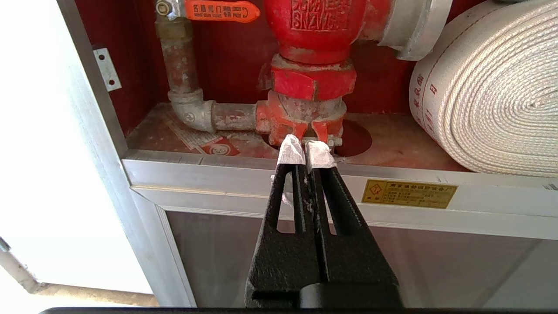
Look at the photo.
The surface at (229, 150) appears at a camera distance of 34.7 cm.
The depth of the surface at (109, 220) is 72.9 cm.
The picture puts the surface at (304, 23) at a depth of 24.4 cm.
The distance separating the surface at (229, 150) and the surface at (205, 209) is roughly 7.6 cm.
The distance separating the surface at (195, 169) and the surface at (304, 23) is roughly 18.1 cm.
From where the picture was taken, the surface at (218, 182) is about 31.1 cm away.
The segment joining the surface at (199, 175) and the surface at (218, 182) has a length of 2.2 cm.
